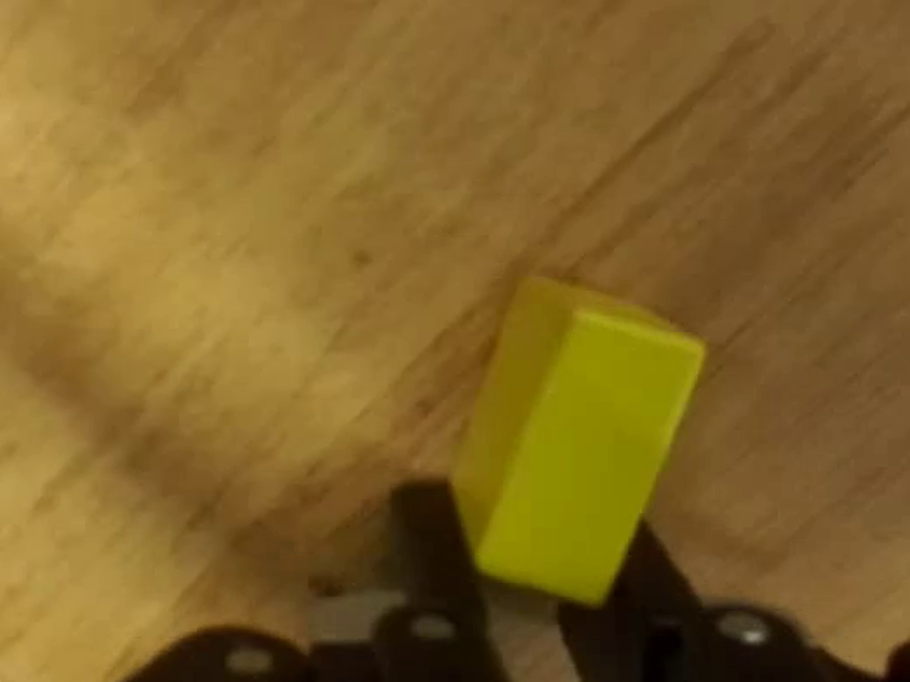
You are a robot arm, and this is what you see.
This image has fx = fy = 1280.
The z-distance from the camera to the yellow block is 5.7in.
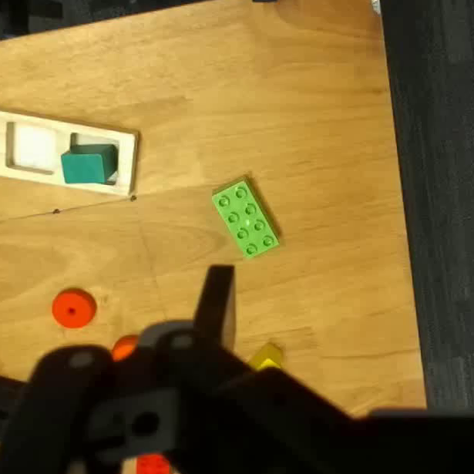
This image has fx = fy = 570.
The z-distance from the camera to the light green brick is 18.7in.
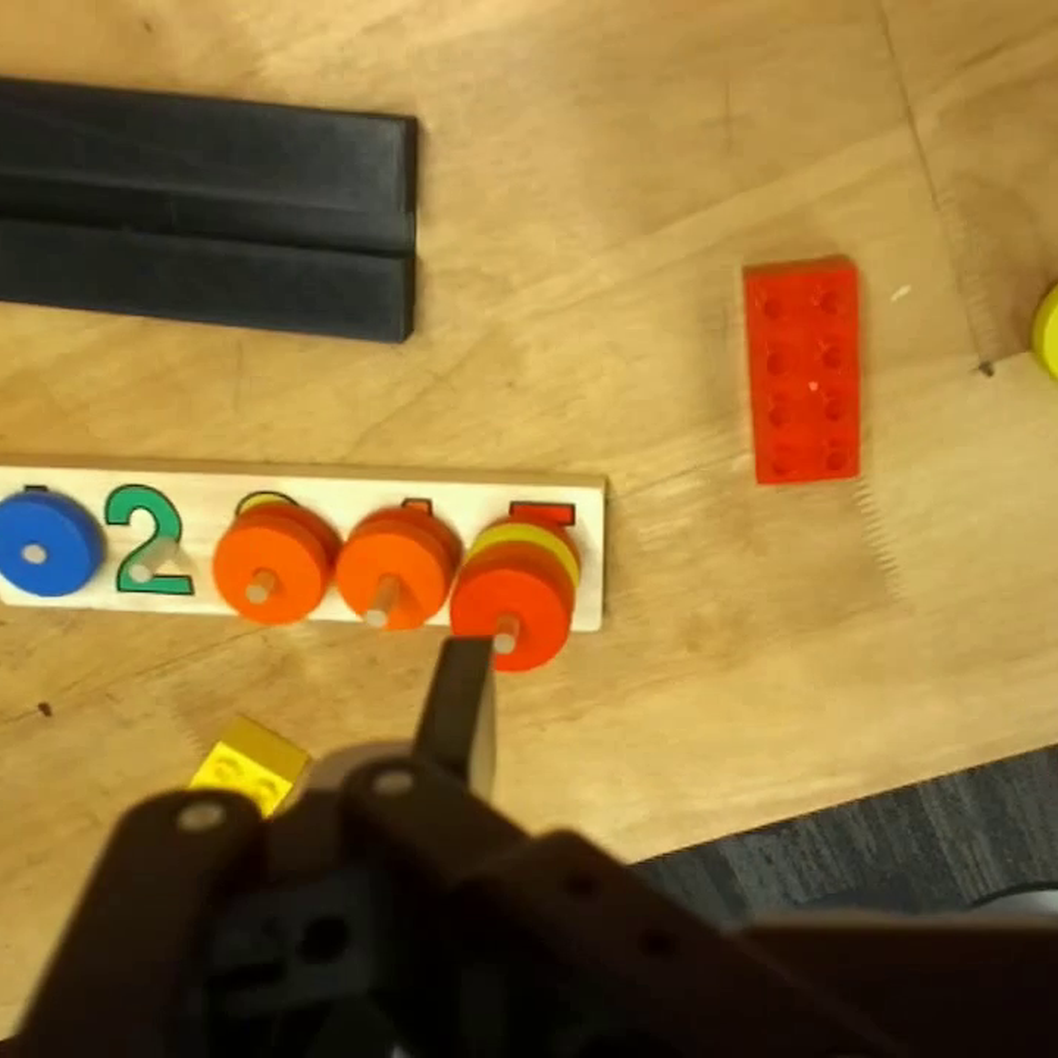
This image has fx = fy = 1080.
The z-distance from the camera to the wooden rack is 13.9in.
